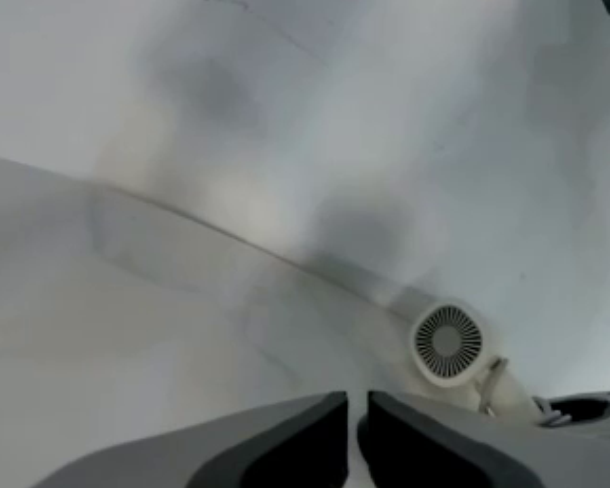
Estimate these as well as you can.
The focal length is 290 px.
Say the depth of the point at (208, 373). About 13.5 cm.
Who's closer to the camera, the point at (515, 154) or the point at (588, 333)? The point at (515, 154).
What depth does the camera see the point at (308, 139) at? About 26.2 cm.
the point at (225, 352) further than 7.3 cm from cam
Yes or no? Yes.
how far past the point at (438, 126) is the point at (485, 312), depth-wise About 5.5 cm.
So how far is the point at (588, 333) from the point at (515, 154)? About 32.1 cm.
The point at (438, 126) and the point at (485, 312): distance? About 22.7 cm.
